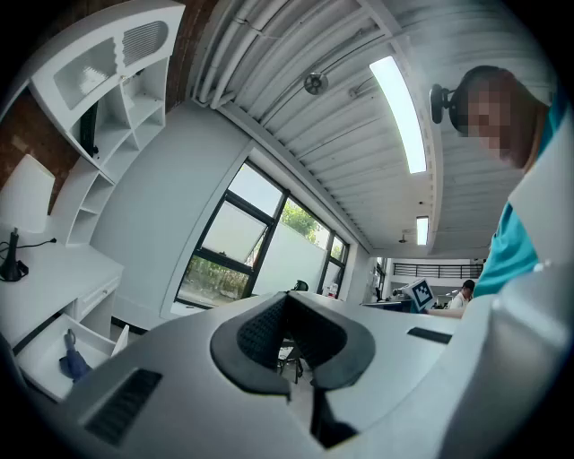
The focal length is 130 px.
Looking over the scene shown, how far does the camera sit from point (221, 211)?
1.834 meters

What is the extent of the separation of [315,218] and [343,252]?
1.592 meters

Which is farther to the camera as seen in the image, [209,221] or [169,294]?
[209,221]

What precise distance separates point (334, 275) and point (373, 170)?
273.4cm

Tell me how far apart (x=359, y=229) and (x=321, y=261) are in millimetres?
1516

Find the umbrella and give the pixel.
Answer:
(73, 360)

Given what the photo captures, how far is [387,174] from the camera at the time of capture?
175.9 cm

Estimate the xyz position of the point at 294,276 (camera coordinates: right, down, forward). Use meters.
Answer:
(0.142, 0.970, 2.531)

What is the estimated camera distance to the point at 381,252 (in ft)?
13.243

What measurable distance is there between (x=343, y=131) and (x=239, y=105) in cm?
146.0

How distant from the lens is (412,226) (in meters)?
2.559

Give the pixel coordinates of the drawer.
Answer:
(35, 359)

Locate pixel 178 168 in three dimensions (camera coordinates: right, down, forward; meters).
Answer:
(-1.153, -0.626, 1.149)

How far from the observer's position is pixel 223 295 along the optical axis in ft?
5.654

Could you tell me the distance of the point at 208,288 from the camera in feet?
5.256

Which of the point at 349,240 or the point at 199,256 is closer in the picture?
the point at 199,256

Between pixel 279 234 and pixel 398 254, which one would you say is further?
pixel 398 254

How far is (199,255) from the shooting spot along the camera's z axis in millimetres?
1488

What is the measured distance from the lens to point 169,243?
3.540 feet
